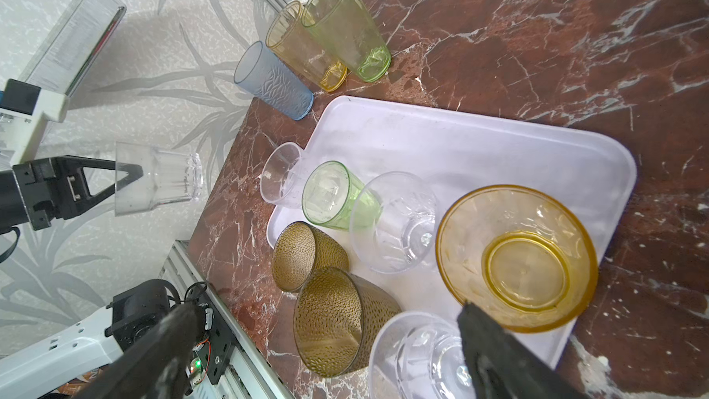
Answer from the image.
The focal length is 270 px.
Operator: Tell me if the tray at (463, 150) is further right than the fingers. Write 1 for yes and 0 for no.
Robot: 1
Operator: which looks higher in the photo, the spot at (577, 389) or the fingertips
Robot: the fingertips
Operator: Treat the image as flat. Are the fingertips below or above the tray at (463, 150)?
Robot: below
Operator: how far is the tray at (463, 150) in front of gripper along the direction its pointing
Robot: 8 inches
